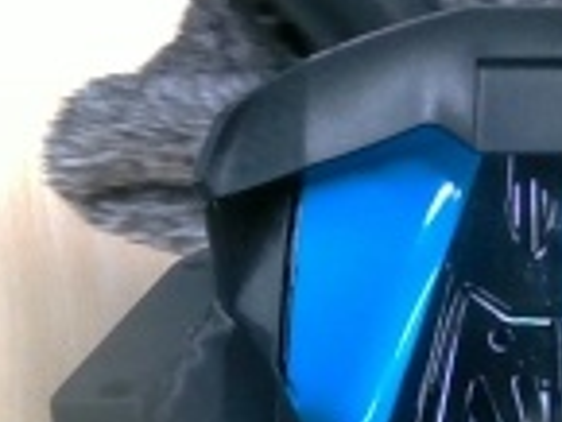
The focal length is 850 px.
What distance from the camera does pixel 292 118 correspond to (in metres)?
0.08

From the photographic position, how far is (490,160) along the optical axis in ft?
0.24

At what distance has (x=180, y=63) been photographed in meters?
0.13

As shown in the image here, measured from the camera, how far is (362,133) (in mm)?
77

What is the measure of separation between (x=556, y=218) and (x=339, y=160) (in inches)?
0.81

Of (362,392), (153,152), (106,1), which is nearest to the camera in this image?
(362,392)

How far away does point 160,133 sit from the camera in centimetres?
12.8

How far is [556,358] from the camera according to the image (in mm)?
70

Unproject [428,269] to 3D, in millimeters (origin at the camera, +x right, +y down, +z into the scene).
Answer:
(13, 5, 73)

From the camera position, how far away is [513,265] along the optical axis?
73mm

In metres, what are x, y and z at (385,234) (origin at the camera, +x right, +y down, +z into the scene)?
(0.009, 0.002, 0.075)

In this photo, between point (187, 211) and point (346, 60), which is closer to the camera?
point (346, 60)

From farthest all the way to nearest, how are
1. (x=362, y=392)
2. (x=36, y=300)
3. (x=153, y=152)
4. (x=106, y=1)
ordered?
1. (x=106, y=1)
2. (x=36, y=300)
3. (x=153, y=152)
4. (x=362, y=392)

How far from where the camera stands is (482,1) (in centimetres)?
10.7

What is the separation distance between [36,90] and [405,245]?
27.9cm

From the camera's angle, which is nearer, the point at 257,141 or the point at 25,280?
the point at 257,141

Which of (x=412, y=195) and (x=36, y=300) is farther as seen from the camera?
(x=36, y=300)

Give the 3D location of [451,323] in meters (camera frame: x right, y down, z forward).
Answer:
(0.015, 0.010, 0.073)

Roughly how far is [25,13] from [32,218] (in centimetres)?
11.7

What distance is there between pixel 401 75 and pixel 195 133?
2.08 inches

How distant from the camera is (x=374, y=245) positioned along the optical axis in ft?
0.25

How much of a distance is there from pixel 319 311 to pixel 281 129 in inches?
0.70
